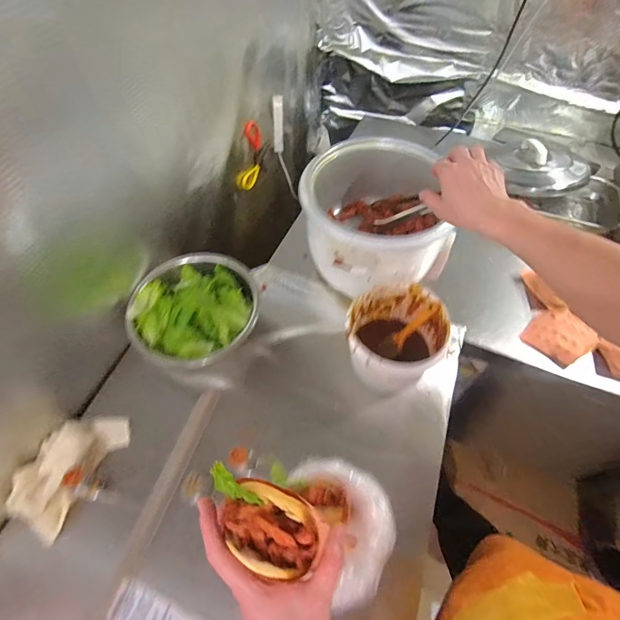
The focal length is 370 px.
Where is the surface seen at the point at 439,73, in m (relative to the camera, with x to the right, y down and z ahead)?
(0.437, -0.801, 1.232)

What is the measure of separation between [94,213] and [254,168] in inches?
21.57

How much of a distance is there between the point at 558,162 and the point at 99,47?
45.19 inches

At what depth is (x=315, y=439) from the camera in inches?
35.54

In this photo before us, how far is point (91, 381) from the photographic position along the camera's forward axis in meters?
0.756

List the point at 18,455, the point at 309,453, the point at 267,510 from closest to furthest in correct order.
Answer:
the point at 267,510
the point at 18,455
the point at 309,453

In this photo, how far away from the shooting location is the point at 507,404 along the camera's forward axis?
4.465 feet

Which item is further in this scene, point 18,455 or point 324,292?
point 324,292

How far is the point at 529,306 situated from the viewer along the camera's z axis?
2.842 ft

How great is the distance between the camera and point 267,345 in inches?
35.73

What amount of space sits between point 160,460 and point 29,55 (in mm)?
702

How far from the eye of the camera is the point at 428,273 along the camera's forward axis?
813 mm

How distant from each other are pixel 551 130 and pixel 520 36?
0.319 m

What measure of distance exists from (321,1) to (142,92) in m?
0.858

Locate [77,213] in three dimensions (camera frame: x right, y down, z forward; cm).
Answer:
(-42.1, -17.4, 66.4)

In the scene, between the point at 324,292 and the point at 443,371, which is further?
the point at 324,292

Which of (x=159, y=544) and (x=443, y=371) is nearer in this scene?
(x=159, y=544)

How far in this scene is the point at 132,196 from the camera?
75.9 centimetres

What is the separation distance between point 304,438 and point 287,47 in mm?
1124

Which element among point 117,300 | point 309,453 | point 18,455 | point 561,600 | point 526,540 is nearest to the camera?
point 561,600

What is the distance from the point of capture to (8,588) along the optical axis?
1.814 ft

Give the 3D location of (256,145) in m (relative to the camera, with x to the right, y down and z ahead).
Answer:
(-0.160, -0.494, 1.096)

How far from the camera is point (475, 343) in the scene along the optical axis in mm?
818
